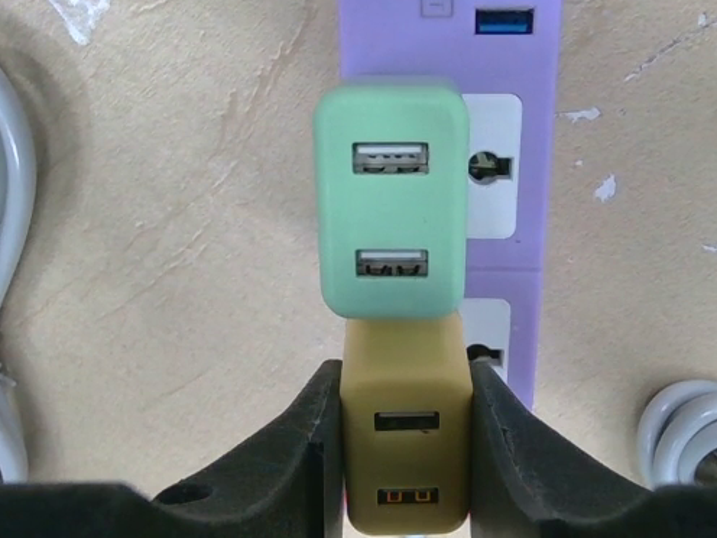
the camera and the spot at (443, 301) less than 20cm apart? Yes
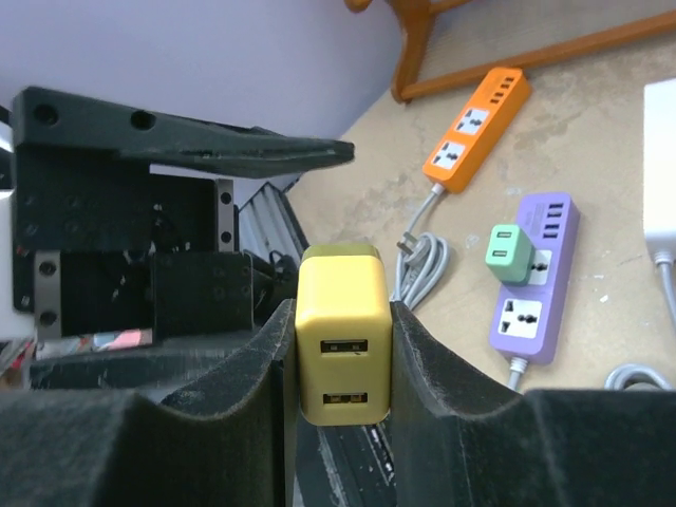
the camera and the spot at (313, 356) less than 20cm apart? Yes
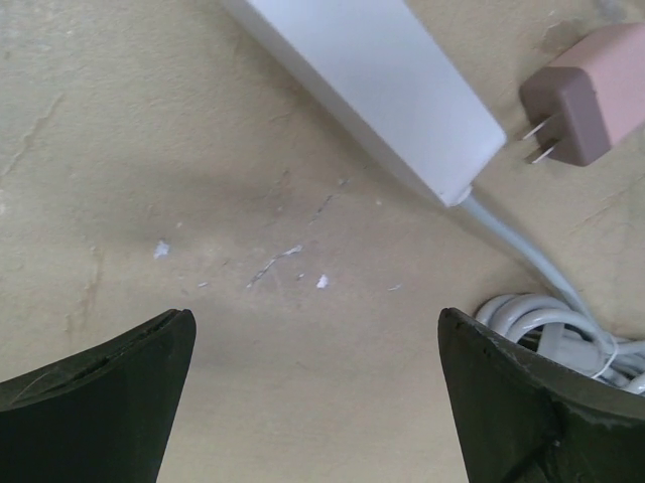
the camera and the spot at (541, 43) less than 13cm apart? No
